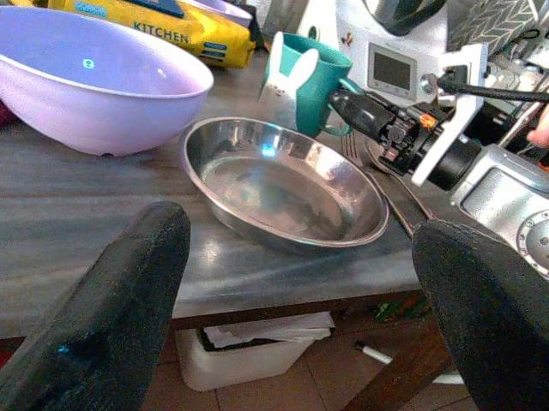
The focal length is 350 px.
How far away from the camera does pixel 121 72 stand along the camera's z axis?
0.945ft

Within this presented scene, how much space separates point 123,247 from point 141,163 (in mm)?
204

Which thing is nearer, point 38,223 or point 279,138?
point 38,223

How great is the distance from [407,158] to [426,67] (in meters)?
0.471

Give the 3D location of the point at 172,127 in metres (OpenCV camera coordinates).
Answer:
(-0.069, -0.052, 0.230)

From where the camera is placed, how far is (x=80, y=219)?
0.201 meters

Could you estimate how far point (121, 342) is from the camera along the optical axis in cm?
6.1

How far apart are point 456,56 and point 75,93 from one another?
9.72 inches

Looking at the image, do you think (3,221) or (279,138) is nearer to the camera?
(3,221)

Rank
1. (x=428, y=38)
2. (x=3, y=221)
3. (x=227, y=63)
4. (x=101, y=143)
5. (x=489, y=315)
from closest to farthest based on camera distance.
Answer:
(x=489, y=315) < (x=3, y=221) < (x=101, y=143) < (x=227, y=63) < (x=428, y=38)

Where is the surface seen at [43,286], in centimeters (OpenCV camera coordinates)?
(-11.1, 3.9, 16.3)

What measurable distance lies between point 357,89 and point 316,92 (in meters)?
0.037

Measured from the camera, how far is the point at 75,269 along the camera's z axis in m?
0.176

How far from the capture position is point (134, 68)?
28.9cm

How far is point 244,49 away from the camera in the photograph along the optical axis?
1.533ft

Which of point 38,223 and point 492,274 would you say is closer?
point 492,274

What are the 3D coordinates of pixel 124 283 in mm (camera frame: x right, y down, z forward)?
(-28, 14, 63)

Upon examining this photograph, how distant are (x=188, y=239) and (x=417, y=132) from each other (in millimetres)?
229

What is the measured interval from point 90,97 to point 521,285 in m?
0.203

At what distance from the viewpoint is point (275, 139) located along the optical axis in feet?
1.053

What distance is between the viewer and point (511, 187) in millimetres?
242

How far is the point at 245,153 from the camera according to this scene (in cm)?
31.0

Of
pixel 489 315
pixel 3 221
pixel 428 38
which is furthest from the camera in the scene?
pixel 428 38
